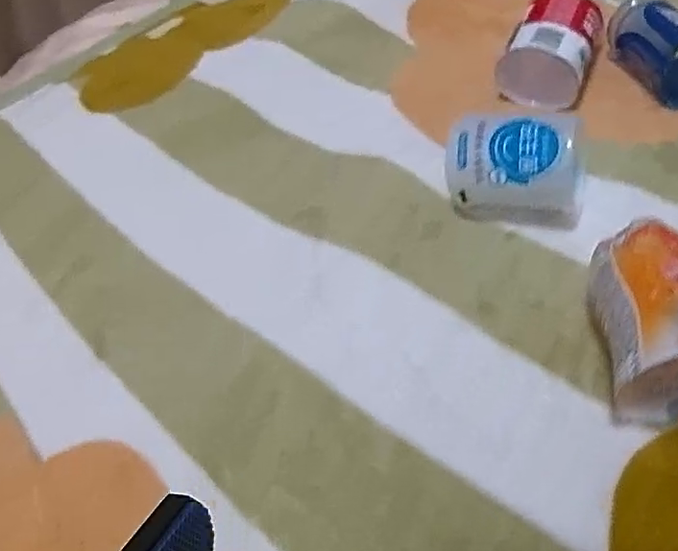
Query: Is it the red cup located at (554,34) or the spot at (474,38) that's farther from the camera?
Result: The spot at (474,38) is the more distant one.
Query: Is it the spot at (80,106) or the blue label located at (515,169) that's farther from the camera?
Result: The spot at (80,106) is the more distant one.
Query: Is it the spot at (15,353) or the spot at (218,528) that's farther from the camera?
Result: The spot at (15,353) is the more distant one.
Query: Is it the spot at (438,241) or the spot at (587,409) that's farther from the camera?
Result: The spot at (438,241) is the more distant one.
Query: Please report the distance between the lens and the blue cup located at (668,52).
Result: 349 millimeters from the camera.
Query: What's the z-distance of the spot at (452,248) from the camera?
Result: Its depth is about 331 millimeters.
